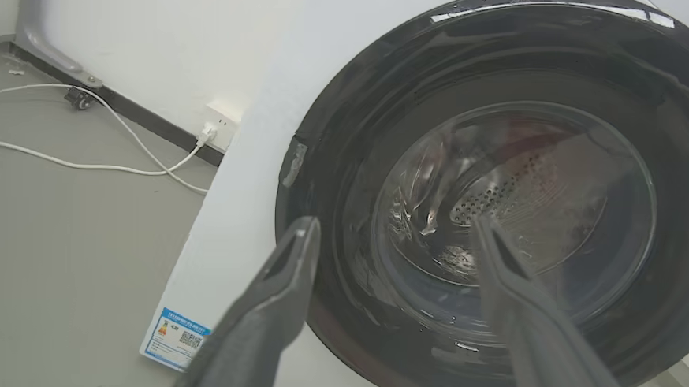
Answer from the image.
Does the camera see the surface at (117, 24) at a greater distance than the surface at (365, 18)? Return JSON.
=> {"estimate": true}
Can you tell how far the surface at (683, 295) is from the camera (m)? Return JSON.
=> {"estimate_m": 0.357}
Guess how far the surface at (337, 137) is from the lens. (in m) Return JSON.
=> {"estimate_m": 0.366}
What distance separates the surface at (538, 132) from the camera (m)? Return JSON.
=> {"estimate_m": 0.374}
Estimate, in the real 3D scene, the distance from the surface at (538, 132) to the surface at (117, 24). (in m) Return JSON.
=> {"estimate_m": 1.082}
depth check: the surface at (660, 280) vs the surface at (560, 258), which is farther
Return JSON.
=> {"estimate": "surface at (560, 258)"}
